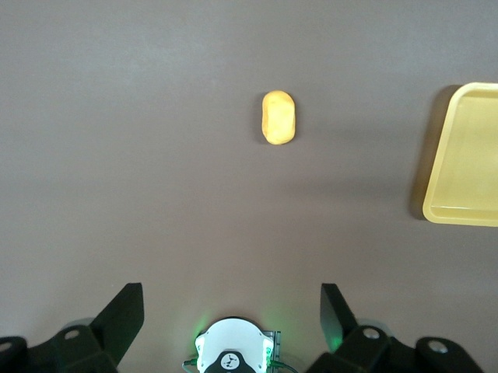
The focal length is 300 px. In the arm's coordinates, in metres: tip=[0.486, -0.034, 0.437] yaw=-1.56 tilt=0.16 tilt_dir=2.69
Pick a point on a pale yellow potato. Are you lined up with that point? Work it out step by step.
Pale yellow potato: pixel (278, 108)
Going straight down, the gripper lands at: (261, 170)
Gap right in the picture ≈ 0.031 m
Gap up in the picture ≈ 0.115 m
Picture right, in the arm's axes = (cos(yaw), sin(yaw)) = (cos(-1.56), sin(-1.56)) = (0.011, -1.000)
Picture up, in the arm's axes = (-sin(yaw), cos(yaw)) = (1.000, 0.011)
Move = gap right × picture right + gap up × picture up = 0.031 × (0.011, -1.000) + 0.115 × (1.000, 0.011) = (0.115, -0.030) m
Target = tip + move = (0.486, -0.034) + (0.115, -0.030) = (0.601, -0.064) m
Distance to move = √(0.115² + (-0.030)²) = 0.119 m
Lined up (within 0.02 m)? 0.119 ≥ 0.02, so no
